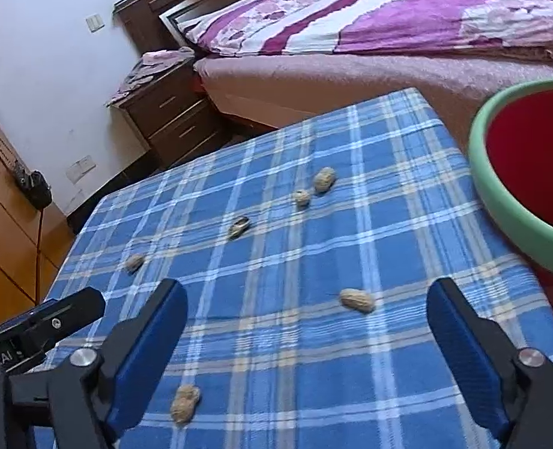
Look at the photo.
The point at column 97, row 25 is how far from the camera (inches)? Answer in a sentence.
The distance from the camera to the point at column 97, row 25 is 66.8 in.
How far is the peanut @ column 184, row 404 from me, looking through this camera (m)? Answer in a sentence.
Measured from the camera, the peanut @ column 184, row 404 is 0.251 m away.
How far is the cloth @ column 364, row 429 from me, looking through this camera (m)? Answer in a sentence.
Along the camera's viewing axis, the cloth @ column 364, row 429 is 0.197 m out.
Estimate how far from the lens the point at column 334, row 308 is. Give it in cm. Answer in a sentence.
The point at column 334, row 308 sits 27.4 cm from the camera.
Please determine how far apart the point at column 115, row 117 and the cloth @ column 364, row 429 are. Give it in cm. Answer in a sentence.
The 3D distance between the point at column 115, row 117 and the cloth @ column 364, row 429 comes to 215.5 cm.
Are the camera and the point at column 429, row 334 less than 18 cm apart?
no
